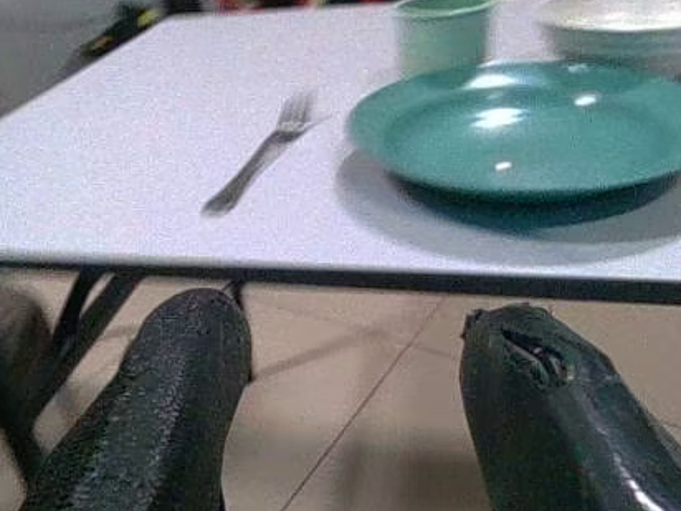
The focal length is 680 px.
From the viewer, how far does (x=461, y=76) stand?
520 millimetres

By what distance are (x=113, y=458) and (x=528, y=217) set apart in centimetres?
35.7

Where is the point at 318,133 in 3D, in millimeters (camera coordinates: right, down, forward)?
(-18, -93, 515)

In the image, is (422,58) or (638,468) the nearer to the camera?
(638,468)

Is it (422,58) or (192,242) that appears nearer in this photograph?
(192,242)

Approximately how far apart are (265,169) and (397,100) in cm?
11.3

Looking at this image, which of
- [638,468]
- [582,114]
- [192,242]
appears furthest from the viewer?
[582,114]

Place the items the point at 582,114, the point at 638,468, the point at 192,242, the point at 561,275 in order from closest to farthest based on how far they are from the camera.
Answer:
the point at 638,468 < the point at 561,275 < the point at 192,242 < the point at 582,114

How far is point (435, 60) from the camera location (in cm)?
52.8

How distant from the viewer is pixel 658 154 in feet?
1.35

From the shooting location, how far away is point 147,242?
41.1cm

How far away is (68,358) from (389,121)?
385mm

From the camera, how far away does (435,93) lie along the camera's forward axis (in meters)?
0.51

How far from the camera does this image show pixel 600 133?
18.02 inches

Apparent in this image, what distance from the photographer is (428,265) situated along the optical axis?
1.185ft

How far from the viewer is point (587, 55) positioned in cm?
49.7

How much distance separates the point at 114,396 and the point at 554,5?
0.60 meters

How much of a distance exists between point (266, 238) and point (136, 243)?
8.4 centimetres

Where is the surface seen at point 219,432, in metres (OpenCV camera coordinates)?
(-0.014, 0.021, 0.076)

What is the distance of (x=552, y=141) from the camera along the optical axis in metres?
0.46

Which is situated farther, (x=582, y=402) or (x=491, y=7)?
(x=491, y=7)

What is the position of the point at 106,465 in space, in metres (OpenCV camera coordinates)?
(-0.021, 0.019, 0.059)
